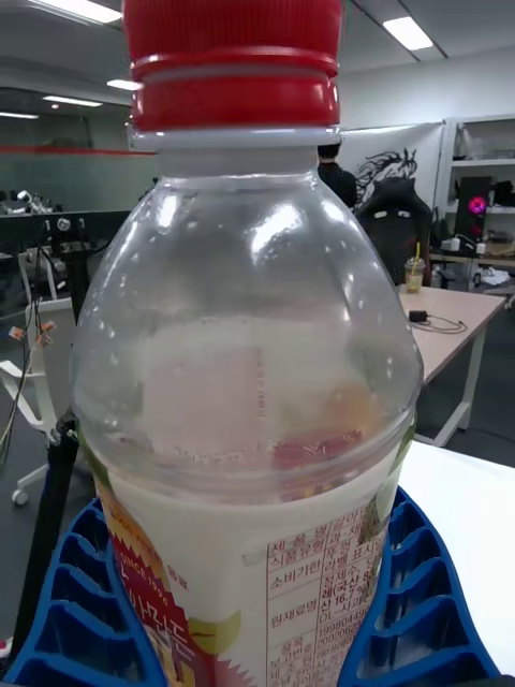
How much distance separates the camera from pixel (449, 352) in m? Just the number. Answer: 1.40
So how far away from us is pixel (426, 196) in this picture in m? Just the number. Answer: 5.28
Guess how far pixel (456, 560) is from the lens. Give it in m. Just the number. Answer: 0.54
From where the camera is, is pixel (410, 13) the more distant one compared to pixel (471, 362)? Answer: yes
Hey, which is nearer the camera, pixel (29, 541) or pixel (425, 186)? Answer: pixel (29, 541)
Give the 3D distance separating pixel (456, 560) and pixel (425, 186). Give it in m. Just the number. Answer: 5.57
